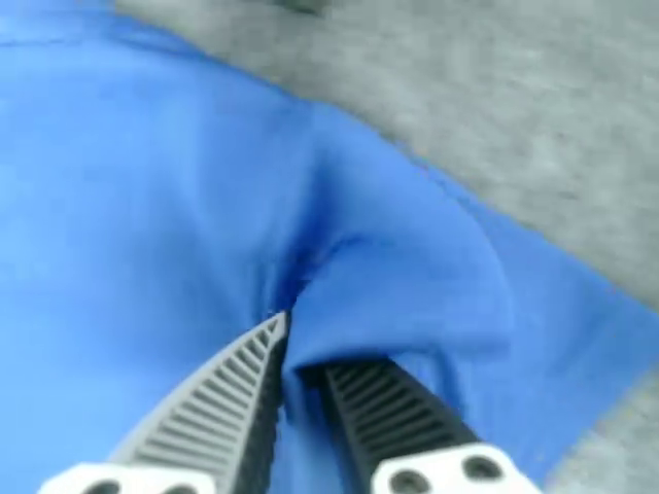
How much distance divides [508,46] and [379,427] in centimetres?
11.8

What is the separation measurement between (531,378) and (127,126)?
0.148 metres

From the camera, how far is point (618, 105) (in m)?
0.139

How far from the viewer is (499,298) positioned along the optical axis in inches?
5.13

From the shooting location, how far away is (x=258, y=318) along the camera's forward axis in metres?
0.144

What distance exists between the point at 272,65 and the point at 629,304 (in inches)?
5.18

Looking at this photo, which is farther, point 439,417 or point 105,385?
point 105,385

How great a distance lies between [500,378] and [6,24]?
0.642ft

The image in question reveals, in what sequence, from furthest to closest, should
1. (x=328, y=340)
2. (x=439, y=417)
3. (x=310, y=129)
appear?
(x=310, y=129)
(x=328, y=340)
(x=439, y=417)

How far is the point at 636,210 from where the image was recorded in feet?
0.454

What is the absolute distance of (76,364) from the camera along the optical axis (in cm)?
15.2

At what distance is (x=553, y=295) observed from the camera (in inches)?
5.55

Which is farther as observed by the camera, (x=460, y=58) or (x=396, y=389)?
(x=460, y=58)

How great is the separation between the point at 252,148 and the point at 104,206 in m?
0.053

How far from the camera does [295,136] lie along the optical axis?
139 millimetres

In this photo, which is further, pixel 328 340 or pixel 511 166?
pixel 511 166

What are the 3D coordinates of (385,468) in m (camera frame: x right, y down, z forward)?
(0.009, 0.034, 0.073)

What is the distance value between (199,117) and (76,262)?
2.45 inches

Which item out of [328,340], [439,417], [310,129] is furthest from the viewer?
[310,129]

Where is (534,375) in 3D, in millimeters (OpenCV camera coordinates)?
(63, 39, 142)

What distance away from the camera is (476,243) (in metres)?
0.130

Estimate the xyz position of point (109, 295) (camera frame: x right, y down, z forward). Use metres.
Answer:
(-0.070, 0.015, 0.151)

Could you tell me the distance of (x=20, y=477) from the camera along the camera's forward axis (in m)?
0.156
